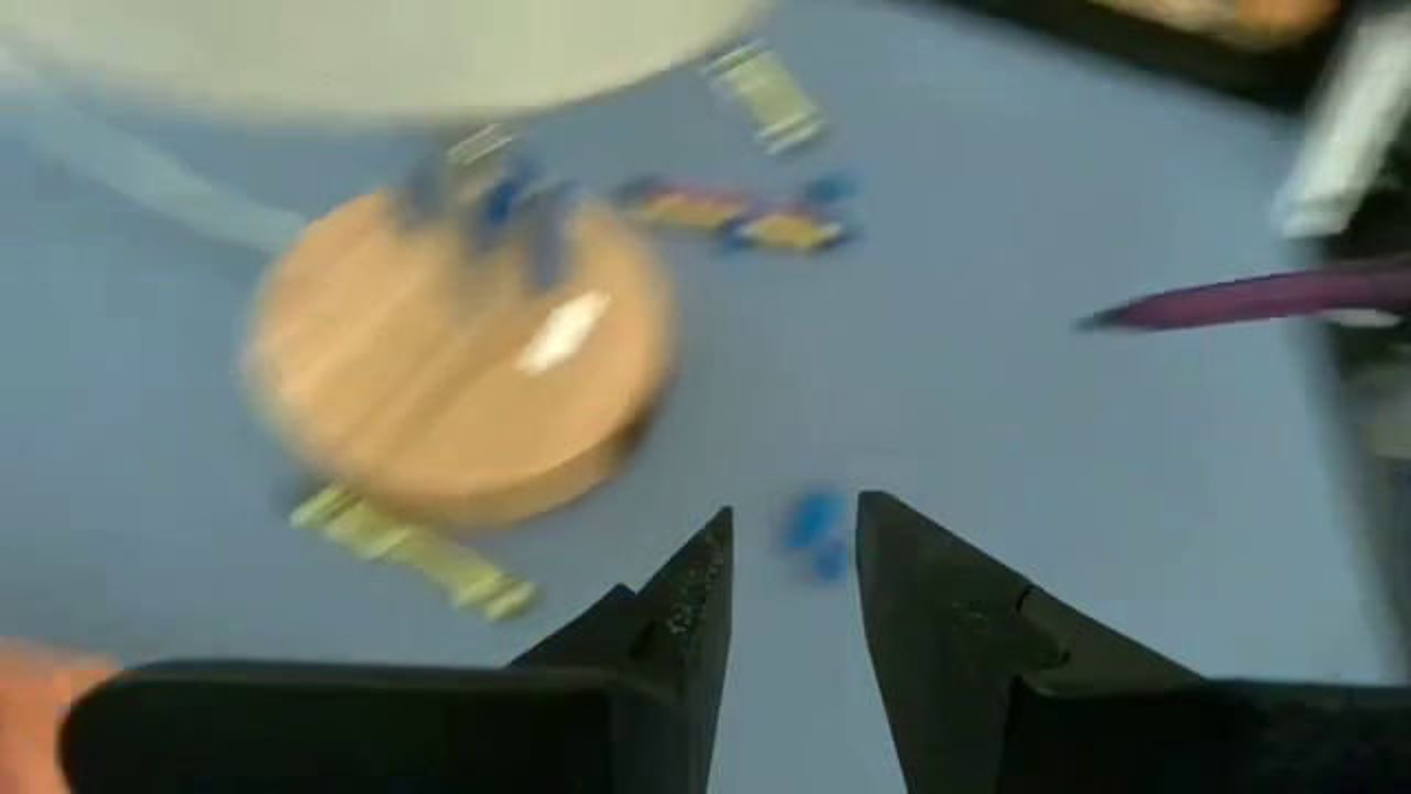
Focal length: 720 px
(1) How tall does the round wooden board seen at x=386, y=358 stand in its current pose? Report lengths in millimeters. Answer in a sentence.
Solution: The round wooden board seen at x=386, y=358 stands 33 mm high.
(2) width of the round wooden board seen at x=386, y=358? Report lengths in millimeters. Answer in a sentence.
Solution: The physical width of the round wooden board seen at x=386, y=358 comes out to 139 mm.
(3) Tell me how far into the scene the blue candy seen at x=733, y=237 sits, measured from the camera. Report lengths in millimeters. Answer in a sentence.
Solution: By my estimate, the blue candy seen at x=733, y=237 is 340 mm from the camera.
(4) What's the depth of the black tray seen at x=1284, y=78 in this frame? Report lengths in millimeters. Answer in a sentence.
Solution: Relative to the camera, the black tray seen at x=1284, y=78 sits at a depth of 467 mm.
